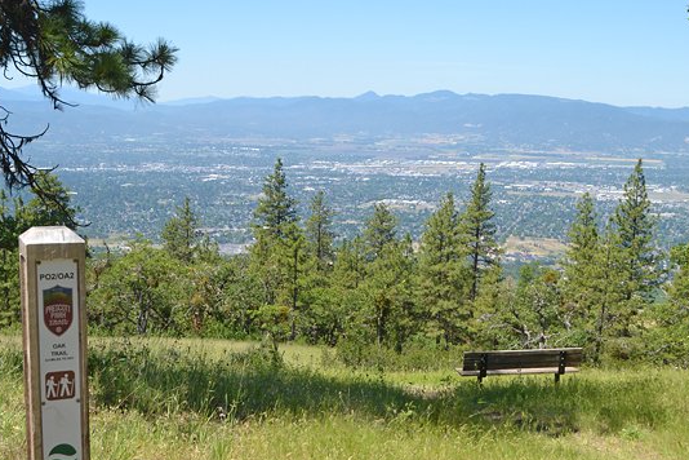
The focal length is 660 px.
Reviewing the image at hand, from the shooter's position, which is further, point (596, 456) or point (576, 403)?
point (576, 403)

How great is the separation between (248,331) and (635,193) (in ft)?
88.7

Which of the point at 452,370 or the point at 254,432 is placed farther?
the point at 452,370

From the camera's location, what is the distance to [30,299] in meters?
2.20

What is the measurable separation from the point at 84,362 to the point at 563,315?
119 feet

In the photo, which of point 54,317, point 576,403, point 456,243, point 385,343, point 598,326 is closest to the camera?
point 54,317

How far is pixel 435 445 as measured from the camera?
580cm

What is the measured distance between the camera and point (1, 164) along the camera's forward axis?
265 inches

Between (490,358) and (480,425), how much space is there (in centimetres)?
372

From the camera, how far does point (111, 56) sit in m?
5.96

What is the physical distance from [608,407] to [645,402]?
0.63m

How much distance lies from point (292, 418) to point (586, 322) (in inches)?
1340

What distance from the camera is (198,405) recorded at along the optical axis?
5.90 metres

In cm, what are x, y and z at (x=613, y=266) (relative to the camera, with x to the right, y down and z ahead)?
(1573, 218, 3981)

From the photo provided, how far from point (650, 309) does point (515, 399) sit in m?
19.7

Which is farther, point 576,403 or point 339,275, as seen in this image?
point 339,275

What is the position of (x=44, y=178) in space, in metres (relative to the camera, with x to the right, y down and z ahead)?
(-3.23, -0.55, 7.01)

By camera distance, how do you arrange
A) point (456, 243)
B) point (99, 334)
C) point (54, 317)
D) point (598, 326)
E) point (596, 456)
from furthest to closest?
point (456, 243), point (598, 326), point (99, 334), point (596, 456), point (54, 317)

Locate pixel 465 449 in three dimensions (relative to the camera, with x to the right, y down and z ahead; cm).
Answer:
(106, 192, 584)

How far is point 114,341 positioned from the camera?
25.9ft

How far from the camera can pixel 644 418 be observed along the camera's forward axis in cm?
840

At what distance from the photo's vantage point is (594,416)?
8274 millimetres

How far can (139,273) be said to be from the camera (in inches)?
1108
